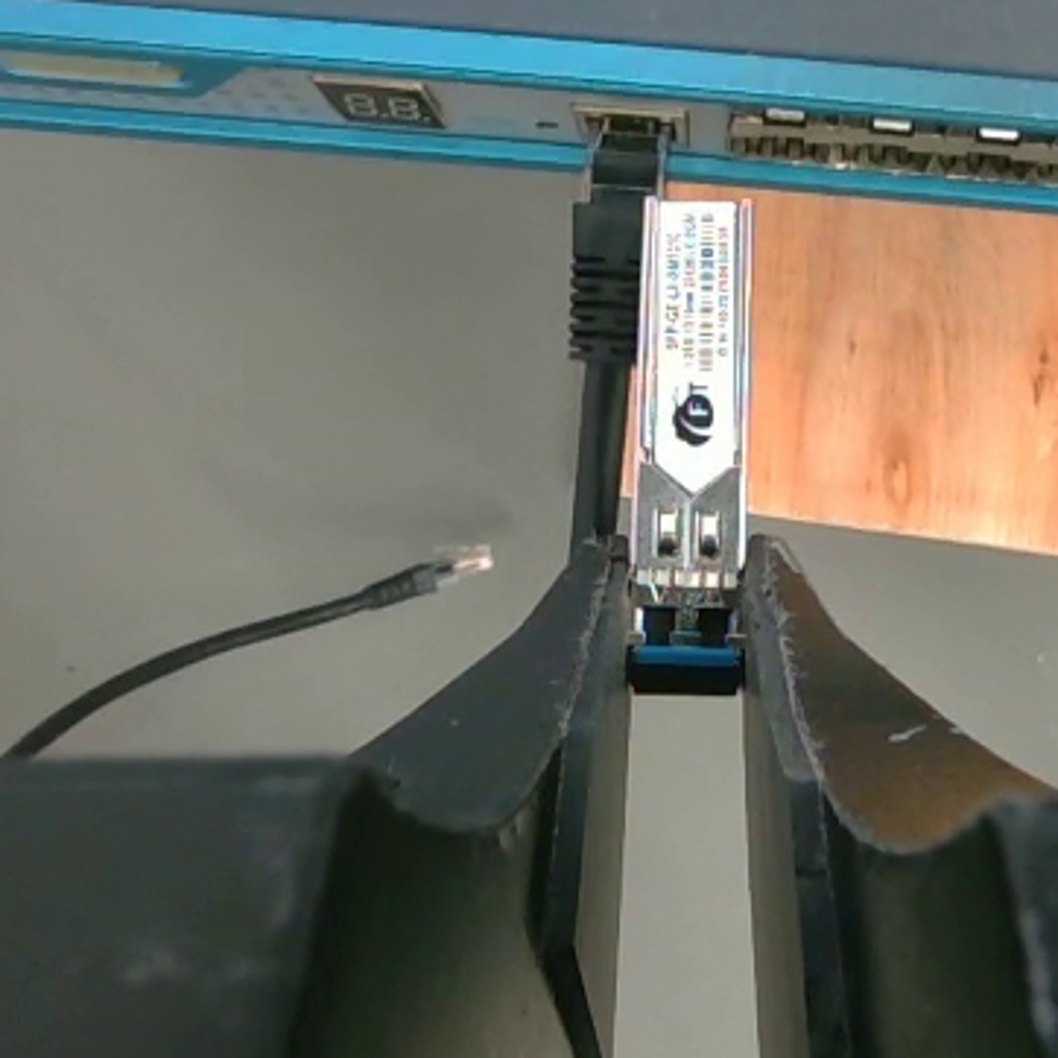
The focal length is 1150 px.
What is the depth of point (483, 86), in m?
0.153
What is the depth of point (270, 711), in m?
0.412
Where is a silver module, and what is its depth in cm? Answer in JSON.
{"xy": [694, 317], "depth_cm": 13.7}
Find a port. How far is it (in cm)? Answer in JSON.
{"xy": [802, 138], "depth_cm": 15.9}
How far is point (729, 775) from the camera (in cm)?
41.0
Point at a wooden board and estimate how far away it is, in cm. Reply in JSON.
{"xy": [971, 372], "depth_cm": 42.7}
